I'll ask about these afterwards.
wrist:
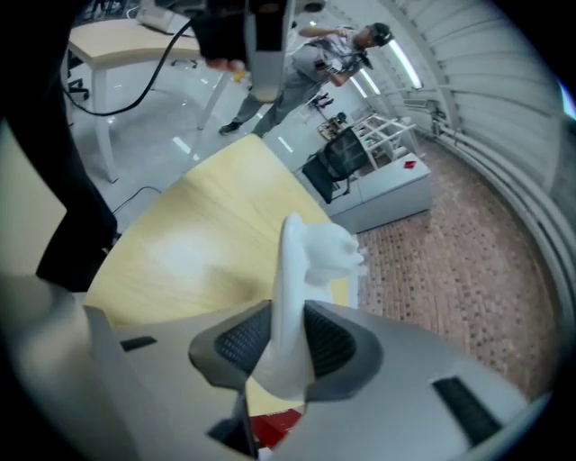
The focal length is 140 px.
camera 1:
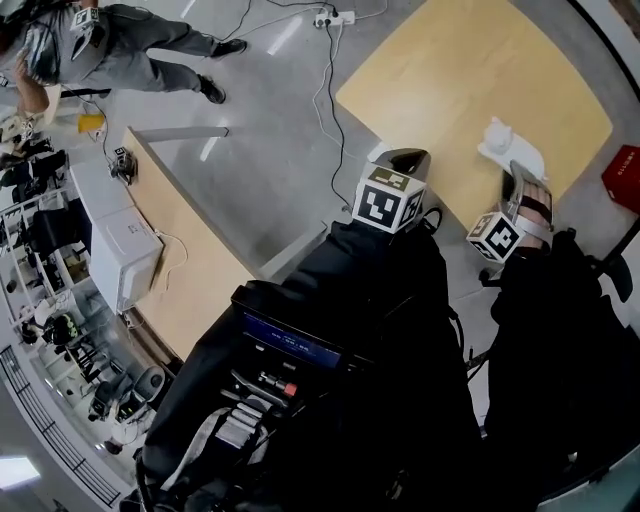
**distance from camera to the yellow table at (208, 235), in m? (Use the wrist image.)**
0.195

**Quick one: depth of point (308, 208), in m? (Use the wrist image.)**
0.433

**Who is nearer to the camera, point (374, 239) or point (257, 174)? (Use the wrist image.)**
point (257, 174)

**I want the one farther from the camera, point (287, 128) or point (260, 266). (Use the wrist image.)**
point (287, 128)

